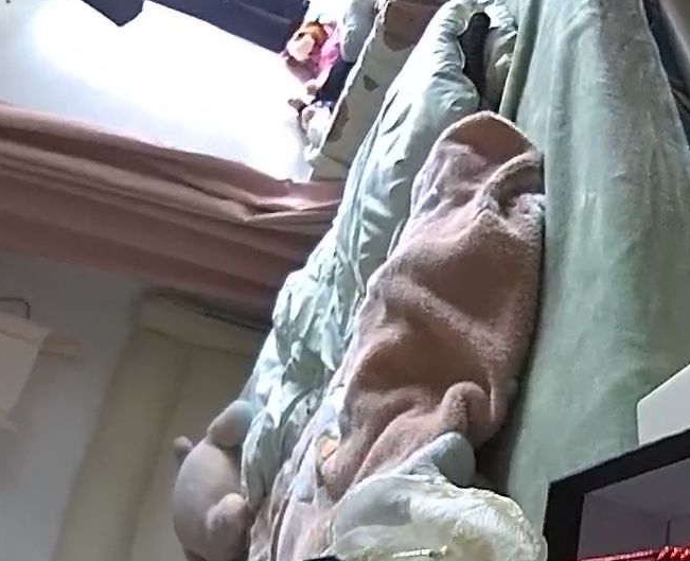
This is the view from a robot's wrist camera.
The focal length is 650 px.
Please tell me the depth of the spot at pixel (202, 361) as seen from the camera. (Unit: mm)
2527 mm
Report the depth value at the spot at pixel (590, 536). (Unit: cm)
20.6 cm
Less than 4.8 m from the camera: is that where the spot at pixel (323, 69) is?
yep
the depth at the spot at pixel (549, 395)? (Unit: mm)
375 mm
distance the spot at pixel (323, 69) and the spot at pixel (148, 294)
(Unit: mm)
1086 mm
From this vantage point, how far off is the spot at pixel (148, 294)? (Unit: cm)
257.0 cm
